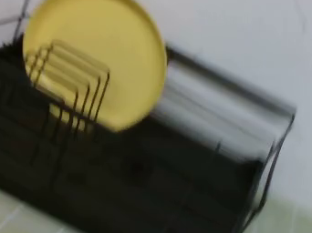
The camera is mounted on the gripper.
Question: Tell me how far it is between the spot at pixel 275,185 and the rack @ 130,187. In inches, please.
Answer: 9 inches

Question: Say the depth of the spot at pixel 83,30. In inches, please.
Answer: 27 inches

Question: From where the camera sits, does the rack @ 130,187 lie nearer than the spot at pixel 184,150? (yes/no)
Answer: yes

Question: If I'm looking through this camera, how far away is the spot at pixel 275,185? In inches, please.
Answer: 28 inches

Question: What's the z-distance of the spot at pixel 88,169 from the camera? In inches, please.
Answer: 22 inches

Question: depth from camera for the spot at pixel 145,213
In inches, please.
Answer: 22 inches

